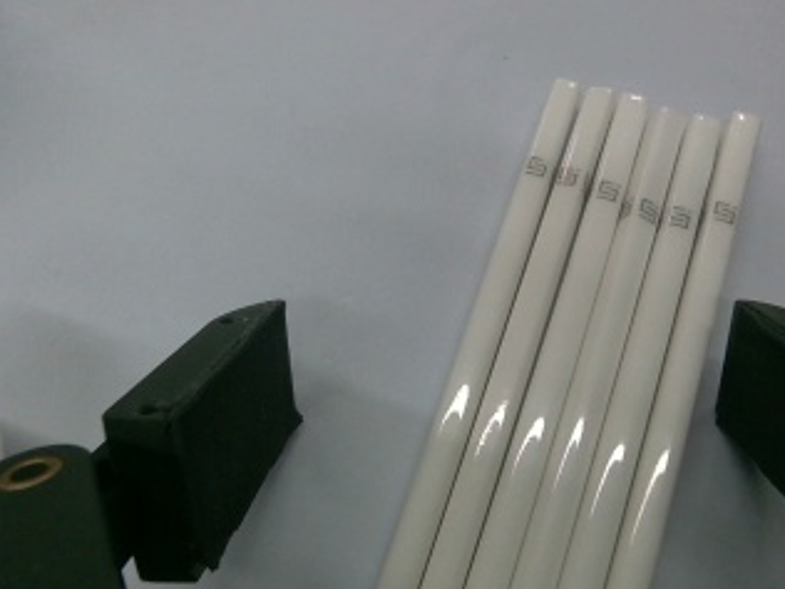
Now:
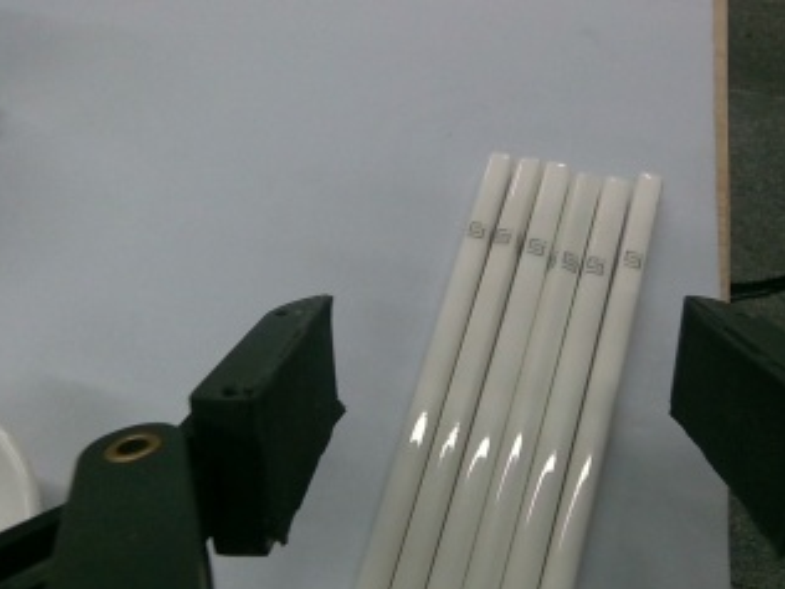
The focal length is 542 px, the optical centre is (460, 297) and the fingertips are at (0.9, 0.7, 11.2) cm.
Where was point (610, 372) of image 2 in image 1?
[695, 343]
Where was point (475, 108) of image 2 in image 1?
[536, 28]
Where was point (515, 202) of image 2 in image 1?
[583, 137]
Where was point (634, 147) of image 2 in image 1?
[724, 83]
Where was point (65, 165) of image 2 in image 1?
[62, 71]
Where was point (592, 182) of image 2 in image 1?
[676, 120]
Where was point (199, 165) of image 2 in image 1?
[211, 82]
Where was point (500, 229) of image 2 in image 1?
[564, 168]
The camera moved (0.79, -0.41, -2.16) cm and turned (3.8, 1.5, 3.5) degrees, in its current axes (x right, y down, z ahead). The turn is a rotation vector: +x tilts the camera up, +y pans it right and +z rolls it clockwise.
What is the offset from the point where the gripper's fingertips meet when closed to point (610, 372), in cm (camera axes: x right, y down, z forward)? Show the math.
Same point in image 1: (695, 343)
Lens distortion: small
Without the rotation = (695, 343) rotated by (-3.8, -1.5, -3.5) degrees = (683, 365)
Parallax in x = 683 - 610 = 73 px
Pixels from centre = 683 - 460 = 223 px
Depth = (focal length * move right - pixels from centre * move ahead) / parallax = (542 * 0.79 - 223 * (-2.16)) / 73 = (428.18 - (-481.68)) / 73 = 909.86 / 73 = 12.5 cm
Right of the camera = (x - centre x) * depth / focal length = (610 - 460) * 12.5 / 542 = 3.5 cm
Down from the camera = (y - centre y) * depth / focal length = (372 - 297) * 12.5 / 542 = 1.7 cm
From the fingertips = (right, down, depth) - fingertips = (3.5, 1.7, 12.5) - (0.9, 0.7, 11.2) = (2.6, 1.0, 1.3) cm
Would closing now pinch that exact spot? maybe
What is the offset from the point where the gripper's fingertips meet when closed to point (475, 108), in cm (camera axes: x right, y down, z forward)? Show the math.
Same point in image 1: (536, 28)
Lens distortion: small
Without the rotation = (536, 28) rotated by (-3.8, -1.5, -3.5) degrees = (505, 69)
Parallax in y = 69 - 108 = -39 px
Pixels from centre = 69 - 297 = -228 px
Depth = (focal length * move down - pixels from centre * move ahead) / parallax = (542 * (-0.41) - (-228) * (-2.16)) / (-39) = (-222.22 - 492.48) / (-39) = -714.7 / (-39) = 18.3 cm
Right of the camera = (x - centre x) * depth / focal length = (475 - 460) * 18.3 / 542 = 0.5 cm
Down from the camera = (y - centre y) * depth / focal length = (108 - 297) * 18.3 / 542 = -6.4 cm
From the fingertips = (right, down, depth) - fingertips = (0.5, -6.4, 18.3) - (0.9, 0.7, 11.2) = (-0.4, -7.1, 7.1) cm
Would closing now pinch that exact spot? no
